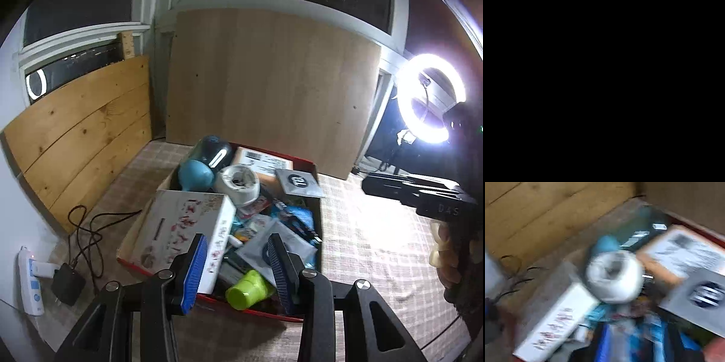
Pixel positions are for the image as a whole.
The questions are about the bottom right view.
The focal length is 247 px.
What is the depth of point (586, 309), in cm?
27.7
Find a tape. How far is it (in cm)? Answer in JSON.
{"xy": [616, 276], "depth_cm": 26.8}
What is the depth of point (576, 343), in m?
0.275
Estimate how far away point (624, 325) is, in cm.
26.8
